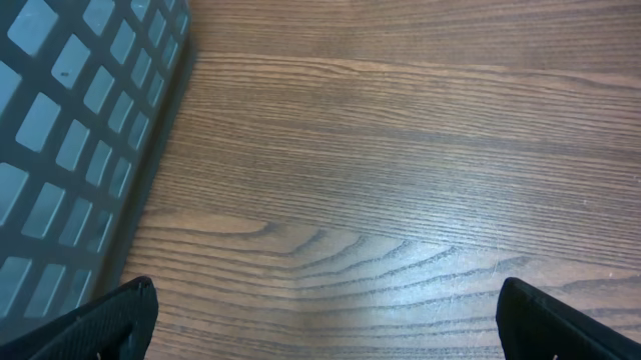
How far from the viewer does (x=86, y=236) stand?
0.180m

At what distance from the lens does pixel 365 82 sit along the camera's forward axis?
28.7 centimetres

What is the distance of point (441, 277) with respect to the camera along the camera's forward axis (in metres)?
0.219

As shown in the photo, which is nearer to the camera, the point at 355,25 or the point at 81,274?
the point at 81,274

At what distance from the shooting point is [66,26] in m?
0.150

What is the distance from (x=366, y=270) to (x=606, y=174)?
19.0 cm

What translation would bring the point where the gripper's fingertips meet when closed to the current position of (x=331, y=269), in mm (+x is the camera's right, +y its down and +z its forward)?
(7, 28, 133)

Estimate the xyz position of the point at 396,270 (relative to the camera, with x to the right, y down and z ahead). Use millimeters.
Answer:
(51, 62, 224)

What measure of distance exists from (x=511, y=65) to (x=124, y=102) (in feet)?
0.990

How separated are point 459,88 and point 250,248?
8.48 inches

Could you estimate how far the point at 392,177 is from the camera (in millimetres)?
250

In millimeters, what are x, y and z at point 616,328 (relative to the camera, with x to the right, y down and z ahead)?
(181, 91, 199)

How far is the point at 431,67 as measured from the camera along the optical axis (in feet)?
0.941

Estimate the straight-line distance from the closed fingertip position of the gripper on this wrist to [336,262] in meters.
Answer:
0.137

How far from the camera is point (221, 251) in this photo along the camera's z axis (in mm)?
240

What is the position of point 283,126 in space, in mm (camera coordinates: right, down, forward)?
(-33, -46, 277)

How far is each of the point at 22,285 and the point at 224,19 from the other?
11.36 inches

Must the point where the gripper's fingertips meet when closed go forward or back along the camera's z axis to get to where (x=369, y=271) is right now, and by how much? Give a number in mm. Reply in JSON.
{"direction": "forward", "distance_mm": 130}

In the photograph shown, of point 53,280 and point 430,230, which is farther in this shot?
point 430,230

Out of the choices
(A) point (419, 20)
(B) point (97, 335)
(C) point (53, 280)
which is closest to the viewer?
(B) point (97, 335)

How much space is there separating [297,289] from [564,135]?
234mm

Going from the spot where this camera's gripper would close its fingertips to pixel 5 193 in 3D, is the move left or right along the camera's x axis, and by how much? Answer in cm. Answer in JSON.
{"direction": "left", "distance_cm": 12.8}

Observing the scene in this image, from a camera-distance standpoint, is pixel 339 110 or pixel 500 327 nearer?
pixel 500 327

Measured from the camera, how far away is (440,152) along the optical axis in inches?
10.01

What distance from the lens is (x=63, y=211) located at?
6.34 inches

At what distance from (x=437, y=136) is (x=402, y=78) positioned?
6.4 cm

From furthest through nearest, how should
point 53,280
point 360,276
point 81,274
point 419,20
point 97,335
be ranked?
point 419,20, point 360,276, point 81,274, point 53,280, point 97,335
